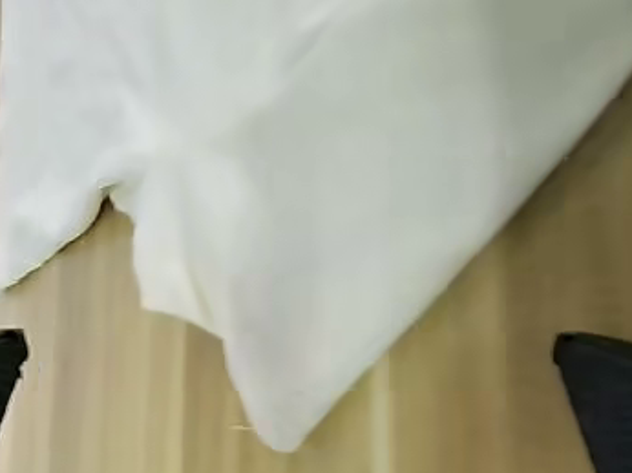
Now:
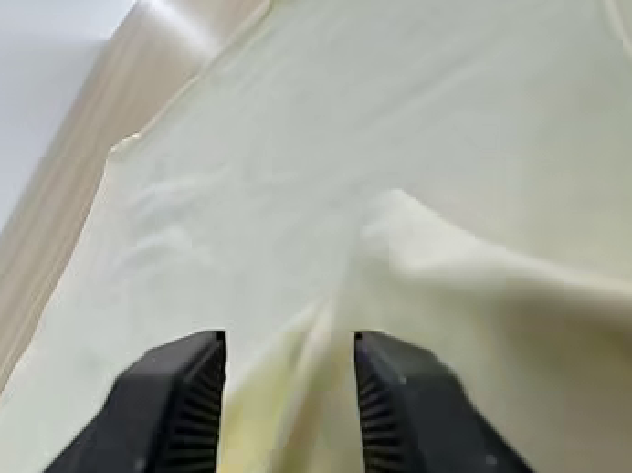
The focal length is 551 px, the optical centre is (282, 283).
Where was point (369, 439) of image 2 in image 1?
on the gripper
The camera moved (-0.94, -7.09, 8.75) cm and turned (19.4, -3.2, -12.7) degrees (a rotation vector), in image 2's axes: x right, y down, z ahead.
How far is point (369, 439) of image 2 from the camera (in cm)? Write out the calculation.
Same point in image 1: it moves with the camera, so can't triangulate
Depth: about 8.6 cm
